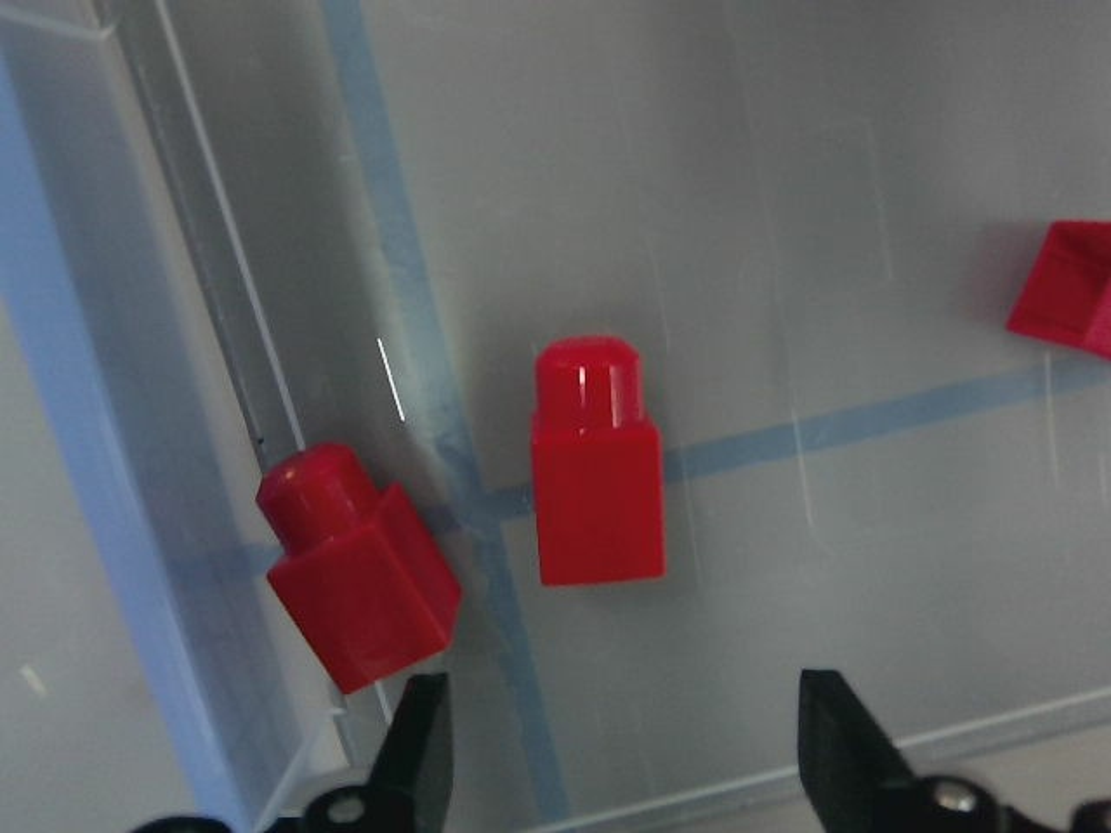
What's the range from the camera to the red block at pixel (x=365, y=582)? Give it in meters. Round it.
0.20 m
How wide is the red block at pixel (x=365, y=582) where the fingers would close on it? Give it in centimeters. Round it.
4 cm
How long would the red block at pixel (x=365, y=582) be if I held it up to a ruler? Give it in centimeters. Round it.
6 cm
